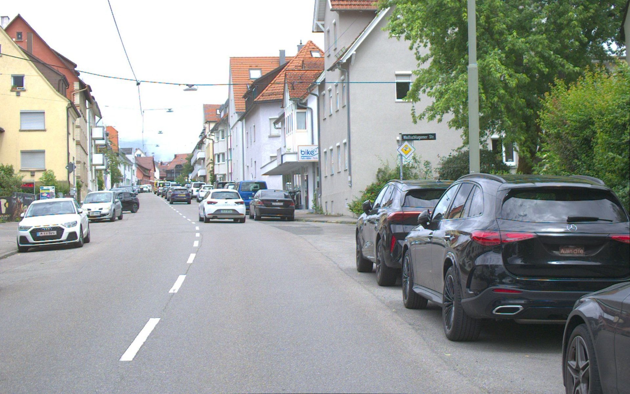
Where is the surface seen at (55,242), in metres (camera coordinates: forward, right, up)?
(30.85, -7.05, -1.35)

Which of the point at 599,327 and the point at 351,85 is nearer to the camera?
the point at 599,327

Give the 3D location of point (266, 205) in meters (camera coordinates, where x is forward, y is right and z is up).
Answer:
(52.58, -2.19, -0.59)

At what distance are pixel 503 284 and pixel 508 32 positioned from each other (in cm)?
2408

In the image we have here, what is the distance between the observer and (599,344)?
684 centimetres

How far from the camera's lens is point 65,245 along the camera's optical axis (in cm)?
3098

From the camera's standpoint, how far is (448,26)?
3333 centimetres

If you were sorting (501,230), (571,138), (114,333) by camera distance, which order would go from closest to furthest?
(501,230) → (114,333) → (571,138)

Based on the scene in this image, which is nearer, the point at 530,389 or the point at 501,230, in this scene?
the point at 530,389

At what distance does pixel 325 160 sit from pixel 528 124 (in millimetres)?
31528

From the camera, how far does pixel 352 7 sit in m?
52.7

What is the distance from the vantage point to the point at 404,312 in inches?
525

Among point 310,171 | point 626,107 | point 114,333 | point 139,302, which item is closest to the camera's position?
point 114,333

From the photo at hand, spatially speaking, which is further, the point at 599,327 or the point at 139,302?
the point at 139,302

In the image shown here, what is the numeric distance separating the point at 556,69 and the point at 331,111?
26.7m

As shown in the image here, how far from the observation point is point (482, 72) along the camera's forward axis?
30.5m

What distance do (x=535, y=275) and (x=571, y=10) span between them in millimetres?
25564

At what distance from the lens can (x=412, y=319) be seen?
1259 centimetres

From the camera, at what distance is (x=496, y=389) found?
8.24 metres

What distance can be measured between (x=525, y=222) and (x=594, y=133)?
10715 mm

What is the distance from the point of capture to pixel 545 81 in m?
38.4

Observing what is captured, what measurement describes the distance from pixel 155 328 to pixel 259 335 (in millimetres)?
1198

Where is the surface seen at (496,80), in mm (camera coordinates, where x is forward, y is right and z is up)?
(32971, 5385, 3265)
